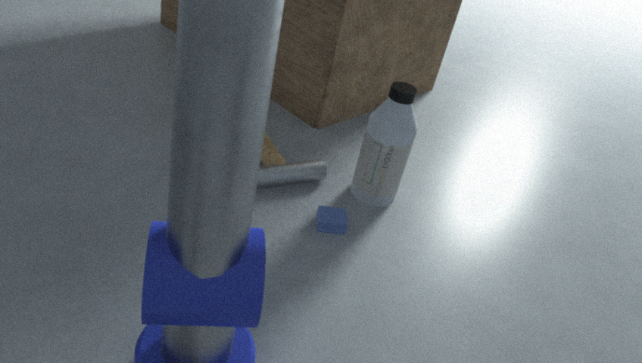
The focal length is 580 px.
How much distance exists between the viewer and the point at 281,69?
0.843m

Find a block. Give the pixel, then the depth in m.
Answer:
(331,220), 0.642 m

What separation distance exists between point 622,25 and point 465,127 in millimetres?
1012

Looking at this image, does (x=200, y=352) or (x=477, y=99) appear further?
(x=477, y=99)

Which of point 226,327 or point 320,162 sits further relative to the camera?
point 320,162

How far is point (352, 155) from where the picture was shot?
793 mm

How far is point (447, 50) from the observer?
3.940ft

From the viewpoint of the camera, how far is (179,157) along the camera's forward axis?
33.3 cm

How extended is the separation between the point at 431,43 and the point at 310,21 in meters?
0.252

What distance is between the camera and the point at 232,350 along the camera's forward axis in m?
0.456

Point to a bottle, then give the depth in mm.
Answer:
[386,147], 659 mm

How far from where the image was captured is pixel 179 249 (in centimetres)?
36.6

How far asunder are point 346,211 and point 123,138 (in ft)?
0.973

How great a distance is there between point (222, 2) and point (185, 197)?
0.393 feet

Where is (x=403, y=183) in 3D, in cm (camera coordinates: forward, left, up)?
(76.1, -11.0, -0.2)

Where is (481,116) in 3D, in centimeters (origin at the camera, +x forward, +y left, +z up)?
(97.4, -27.2, 11.1)

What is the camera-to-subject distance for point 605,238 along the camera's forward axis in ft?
2.450

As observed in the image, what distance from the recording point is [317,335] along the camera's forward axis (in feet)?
1.734
